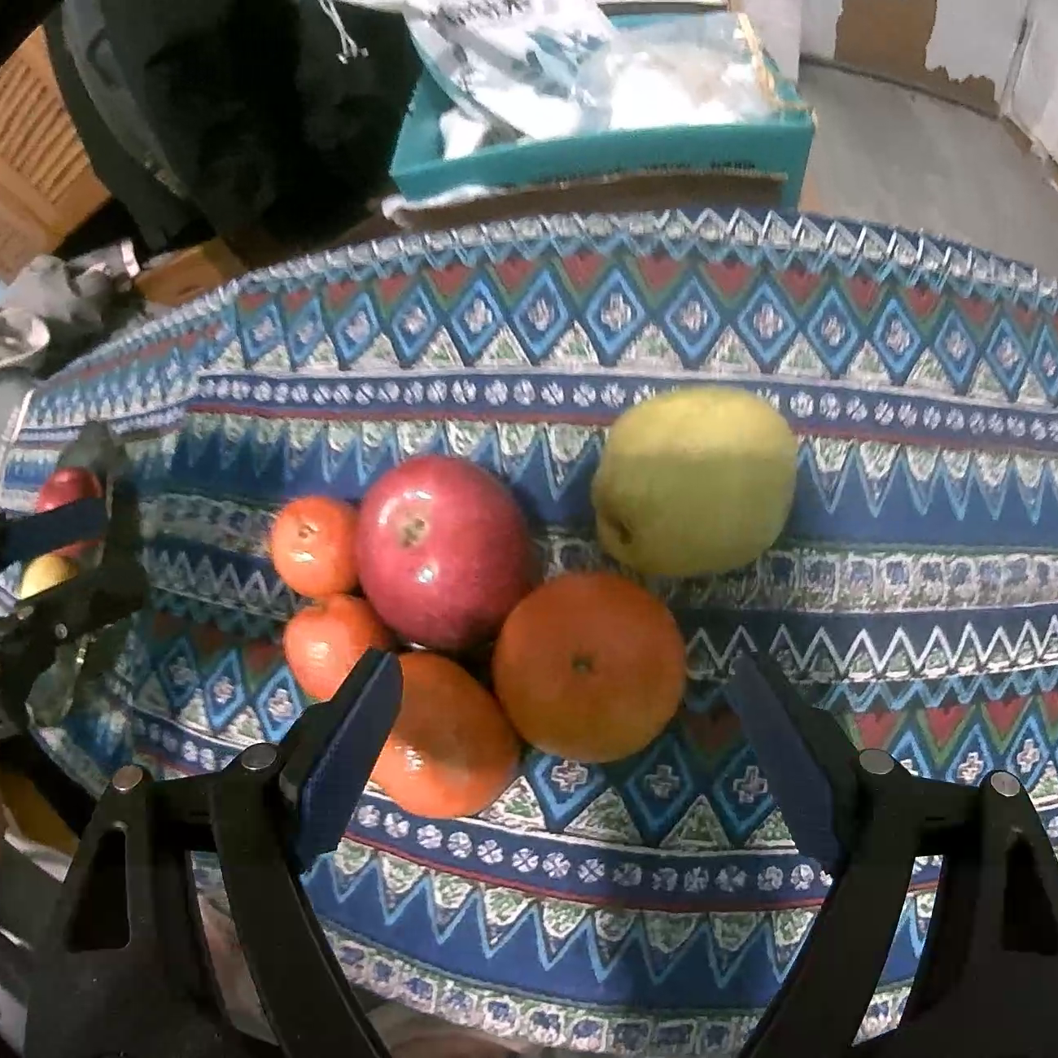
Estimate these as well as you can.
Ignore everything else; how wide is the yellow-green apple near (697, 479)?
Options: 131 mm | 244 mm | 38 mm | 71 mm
71 mm
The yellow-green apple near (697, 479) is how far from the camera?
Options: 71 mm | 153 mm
153 mm
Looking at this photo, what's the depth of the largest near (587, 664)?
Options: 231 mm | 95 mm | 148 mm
148 mm
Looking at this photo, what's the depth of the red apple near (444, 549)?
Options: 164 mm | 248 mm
164 mm
